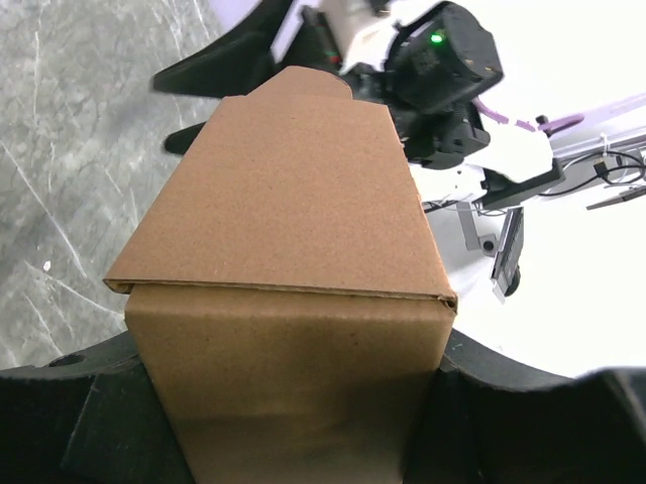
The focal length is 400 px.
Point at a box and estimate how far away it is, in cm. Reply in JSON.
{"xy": [290, 308], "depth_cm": 6.5}
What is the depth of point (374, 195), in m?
0.091
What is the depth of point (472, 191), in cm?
56.5
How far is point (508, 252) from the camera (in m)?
0.704
